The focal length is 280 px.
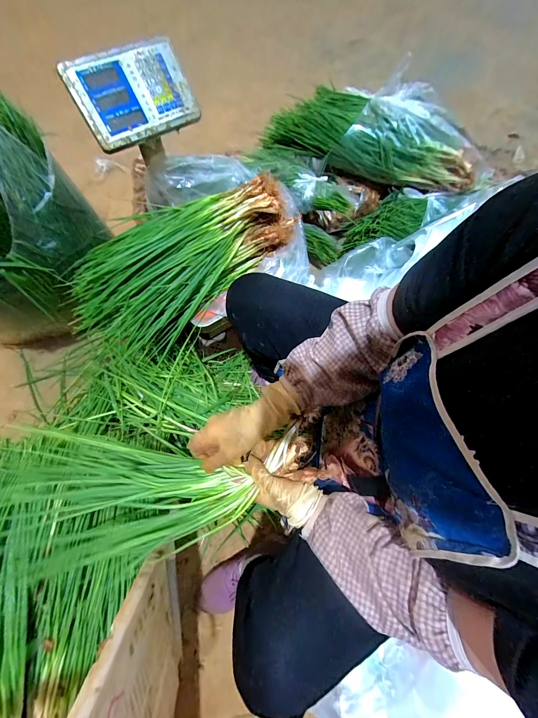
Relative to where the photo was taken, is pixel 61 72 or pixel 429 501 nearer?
pixel 429 501

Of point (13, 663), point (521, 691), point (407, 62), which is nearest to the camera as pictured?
point (521, 691)

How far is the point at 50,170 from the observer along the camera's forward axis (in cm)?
58.6

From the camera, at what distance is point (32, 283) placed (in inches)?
23.97

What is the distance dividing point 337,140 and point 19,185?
0.838 m

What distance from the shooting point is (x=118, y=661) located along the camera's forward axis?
326 millimetres

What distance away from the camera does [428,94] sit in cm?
85.6

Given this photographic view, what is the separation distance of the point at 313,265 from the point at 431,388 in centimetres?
84.9

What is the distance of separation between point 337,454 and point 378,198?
3.080 feet

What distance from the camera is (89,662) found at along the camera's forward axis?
458 mm

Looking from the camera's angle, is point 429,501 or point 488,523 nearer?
point 488,523

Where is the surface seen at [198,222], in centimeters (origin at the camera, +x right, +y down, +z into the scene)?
(-16.7, -32.3, 66.5)

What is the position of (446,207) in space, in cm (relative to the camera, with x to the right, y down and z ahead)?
(57.5, -49.0, 91.1)

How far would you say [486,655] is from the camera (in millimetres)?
234

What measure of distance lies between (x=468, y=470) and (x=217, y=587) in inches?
25.19

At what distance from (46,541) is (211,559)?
363 millimetres

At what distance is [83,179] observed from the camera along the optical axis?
121.8 cm

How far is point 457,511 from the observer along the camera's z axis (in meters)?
0.231

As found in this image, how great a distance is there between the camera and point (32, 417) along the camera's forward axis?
0.826 metres

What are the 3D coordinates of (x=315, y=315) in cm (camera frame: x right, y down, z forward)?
(8.5, -8.1, 51.6)

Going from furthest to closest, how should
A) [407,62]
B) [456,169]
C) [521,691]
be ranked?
1. [456,169]
2. [407,62]
3. [521,691]

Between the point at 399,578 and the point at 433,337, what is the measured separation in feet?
0.865
